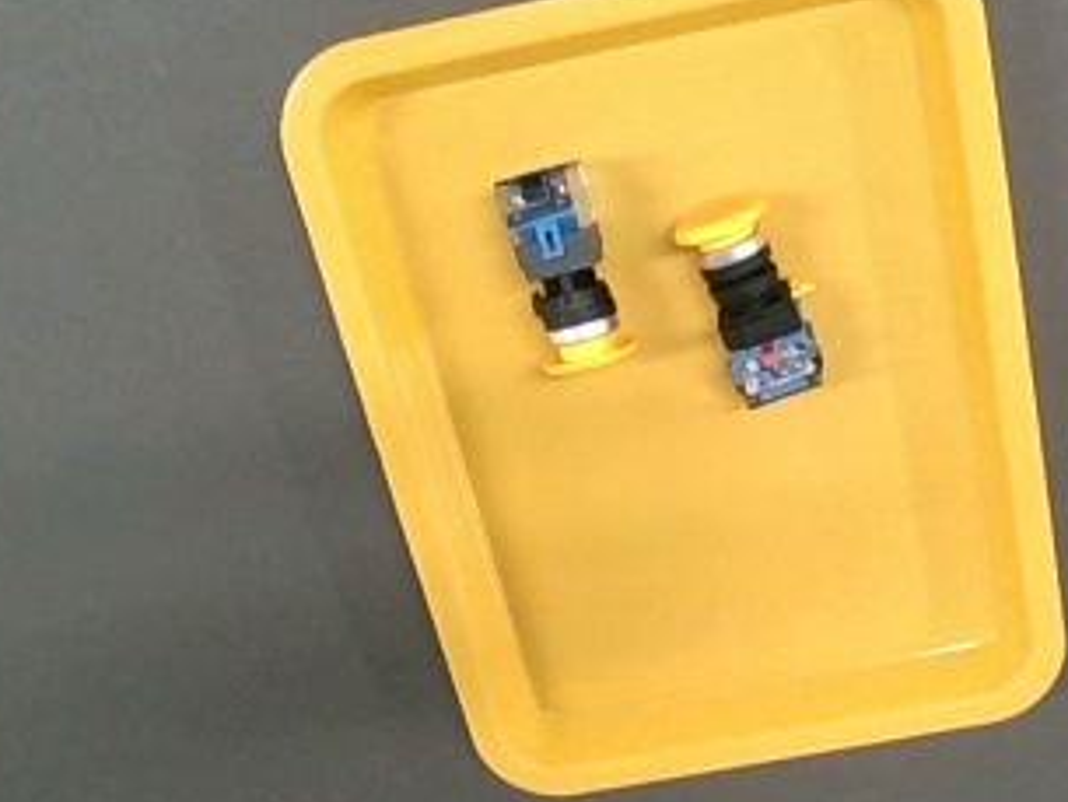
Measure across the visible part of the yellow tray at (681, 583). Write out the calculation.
Actual size: about 26.4 cm
Edge pixels: (374, 427), (1022, 310)
Size in the image = sqrt((1022 - 374)^2 + (427 - 310)^2) = 658 px
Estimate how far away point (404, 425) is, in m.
0.553
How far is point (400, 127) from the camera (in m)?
0.531
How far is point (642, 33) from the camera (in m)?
0.510
